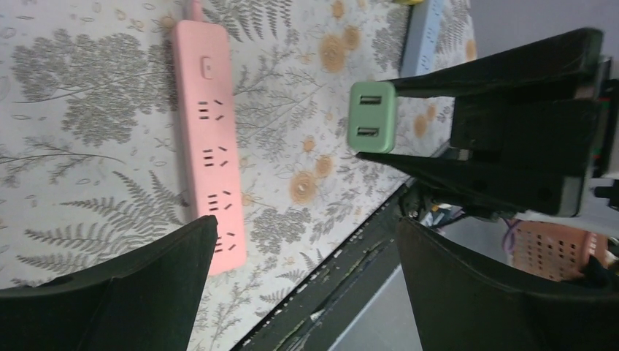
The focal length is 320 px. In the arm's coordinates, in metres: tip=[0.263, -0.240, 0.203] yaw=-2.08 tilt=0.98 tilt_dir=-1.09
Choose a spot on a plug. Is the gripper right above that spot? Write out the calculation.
Plug: at (372, 110)
Where the gripper would land: (179, 181)
Error right in the image ≈ 0.053 m
Error up in the image ≈ 0.055 m
Image right, in the arm's axes = (cos(yaw), sin(yaw)) = (cos(-2.08), sin(-2.08)) = (-0.487, -0.873)
Image up, in the arm's axes = (-sin(yaw), cos(yaw)) = (0.873, -0.487)
Move = error right · image right + error up · image up = 0.053 · (-0.487, -0.873) + 0.055 · (0.873, -0.487) = (0.022, -0.073) m
Target = tip + move = (0.263, -0.240) + (0.022, -0.073) = (0.285, -0.313) m
Distance to move = √(0.022² + (-0.073)²) = 0.076 m
Lined up (within 0.02 m)? 0.076 ≥ 0.02, so no
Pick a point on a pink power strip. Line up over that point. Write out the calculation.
Pink power strip: at (203, 65)
Where the gripper would land: (179, 181)
Error right in the image ≈ 0.014 m
Error up in the image ≈ 0.103 m
Image right, in the arm's axes = (cos(yaw), sin(yaw)) = (cos(-2.08), sin(-2.08)) = (-0.487, -0.873)
Image up, in the arm's axes = (-sin(yaw), cos(yaw)) = (0.873, -0.487)
Move = error right · image right + error up · image up = 0.014 · (-0.487, -0.873) + 0.103 · (0.873, -0.487) = (0.083, -0.062) m
Target = tip + move = (0.263, -0.240) + (0.083, -0.062) = (0.346, -0.302) m
Distance to move = √(0.083² + (-0.062)²) = 0.104 m
Lined up before moving (within 0.02 m)? 0.104 ≥ 0.02, so no
